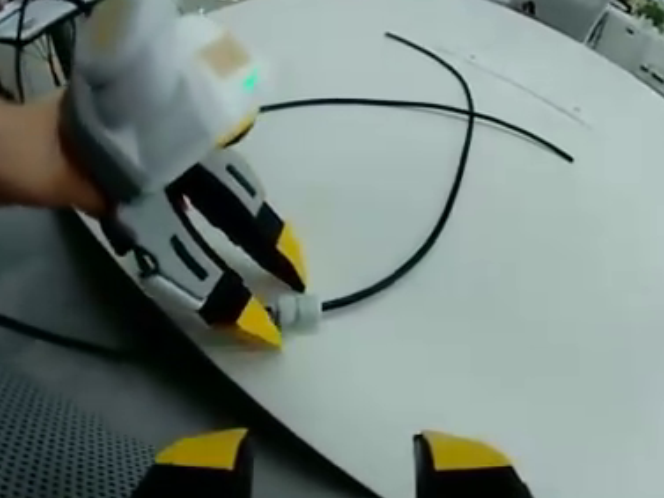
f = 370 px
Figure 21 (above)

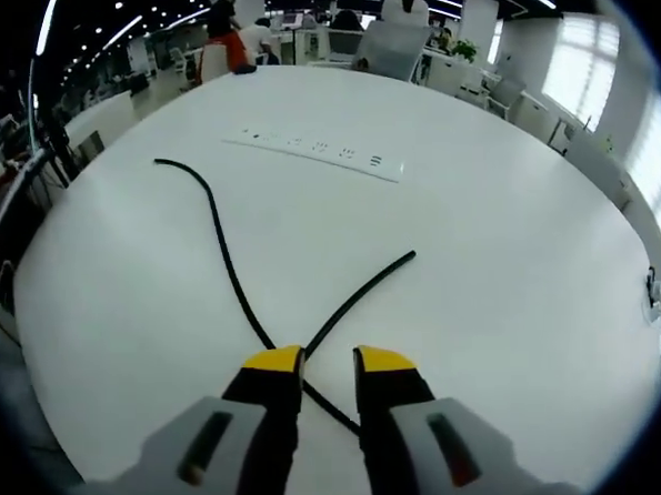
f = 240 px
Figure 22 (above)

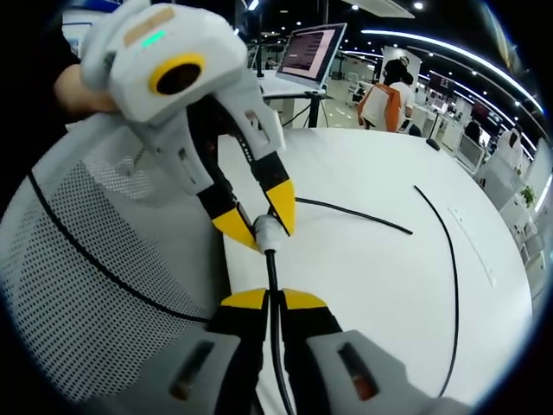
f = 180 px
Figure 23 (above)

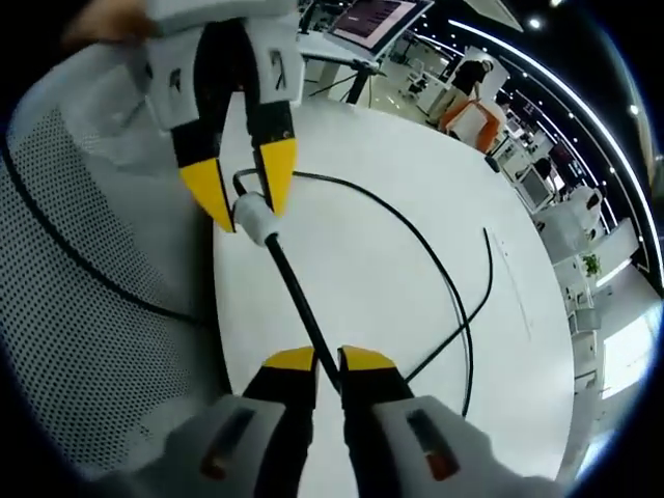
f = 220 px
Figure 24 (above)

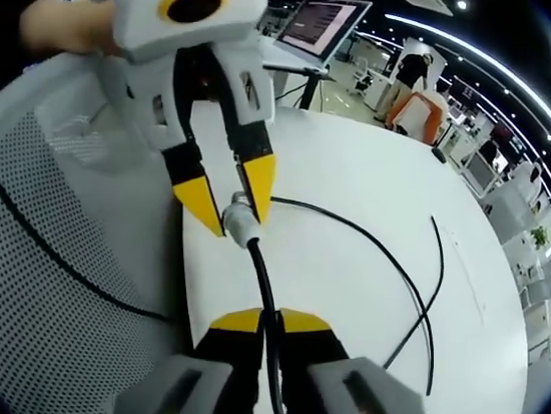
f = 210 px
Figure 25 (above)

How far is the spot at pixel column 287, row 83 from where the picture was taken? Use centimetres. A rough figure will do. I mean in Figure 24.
The depth is 9 centimetres.
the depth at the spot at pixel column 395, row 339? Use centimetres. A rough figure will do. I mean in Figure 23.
The depth is 16 centimetres.
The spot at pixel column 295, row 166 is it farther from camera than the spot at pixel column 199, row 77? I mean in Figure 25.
yes
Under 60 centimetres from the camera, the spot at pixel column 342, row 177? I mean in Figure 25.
yes
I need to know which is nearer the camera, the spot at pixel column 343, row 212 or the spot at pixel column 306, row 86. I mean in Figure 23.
The spot at pixel column 343, row 212, it seems.
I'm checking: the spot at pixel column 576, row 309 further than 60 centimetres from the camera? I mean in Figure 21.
no
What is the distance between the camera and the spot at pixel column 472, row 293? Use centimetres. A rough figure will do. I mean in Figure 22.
I'd say 20 centimetres.
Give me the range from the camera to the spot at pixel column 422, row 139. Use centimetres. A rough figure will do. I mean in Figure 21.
Depth: 37 centimetres.
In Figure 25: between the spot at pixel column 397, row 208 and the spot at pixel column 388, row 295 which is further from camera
The farther one is the spot at pixel column 397, row 208.
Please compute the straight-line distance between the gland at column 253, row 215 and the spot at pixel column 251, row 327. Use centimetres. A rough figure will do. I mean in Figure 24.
12 centimetres
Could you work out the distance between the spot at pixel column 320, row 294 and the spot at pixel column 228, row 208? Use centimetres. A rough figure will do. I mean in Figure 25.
Somewhere around 16 centimetres.
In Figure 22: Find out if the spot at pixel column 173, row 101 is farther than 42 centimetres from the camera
yes
